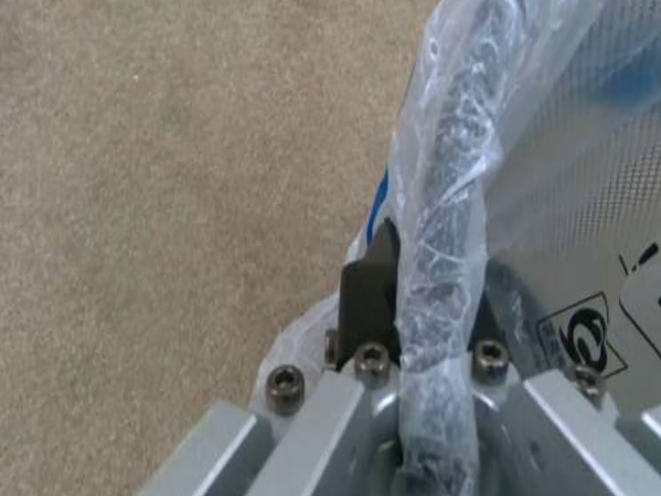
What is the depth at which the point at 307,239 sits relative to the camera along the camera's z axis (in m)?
0.380

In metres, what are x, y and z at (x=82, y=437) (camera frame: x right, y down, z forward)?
(-0.175, 0.101, 0.315)

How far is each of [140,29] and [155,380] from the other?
24.5 centimetres

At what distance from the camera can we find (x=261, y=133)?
0.402 metres

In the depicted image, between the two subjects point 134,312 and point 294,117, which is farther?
point 294,117

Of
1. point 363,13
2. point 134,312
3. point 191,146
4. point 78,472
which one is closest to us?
point 78,472

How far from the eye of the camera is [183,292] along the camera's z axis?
1.158ft

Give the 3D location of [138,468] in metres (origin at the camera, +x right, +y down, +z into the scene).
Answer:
(-0.137, 0.119, 0.316)

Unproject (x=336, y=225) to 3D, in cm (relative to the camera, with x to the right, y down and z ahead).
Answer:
(0.6, -1.5, 38.8)

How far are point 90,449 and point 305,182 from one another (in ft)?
0.742

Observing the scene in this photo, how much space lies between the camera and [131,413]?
32.4cm

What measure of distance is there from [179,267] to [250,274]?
0.185ft

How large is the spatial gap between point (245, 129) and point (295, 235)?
0.292 ft

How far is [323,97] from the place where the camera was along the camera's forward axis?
42.2 centimetres

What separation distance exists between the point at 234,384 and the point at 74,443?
0.112 metres

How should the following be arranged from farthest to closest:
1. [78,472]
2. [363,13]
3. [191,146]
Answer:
[363,13]
[191,146]
[78,472]

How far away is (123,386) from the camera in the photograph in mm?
328

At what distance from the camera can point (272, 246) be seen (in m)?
0.374

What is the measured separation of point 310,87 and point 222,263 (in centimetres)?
15.6

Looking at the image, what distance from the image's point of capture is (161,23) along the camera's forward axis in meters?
0.418

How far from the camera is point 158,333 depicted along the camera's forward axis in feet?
1.122

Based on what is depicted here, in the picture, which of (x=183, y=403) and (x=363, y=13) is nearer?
(x=183, y=403)

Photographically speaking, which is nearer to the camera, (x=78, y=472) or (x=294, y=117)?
(x=78, y=472)
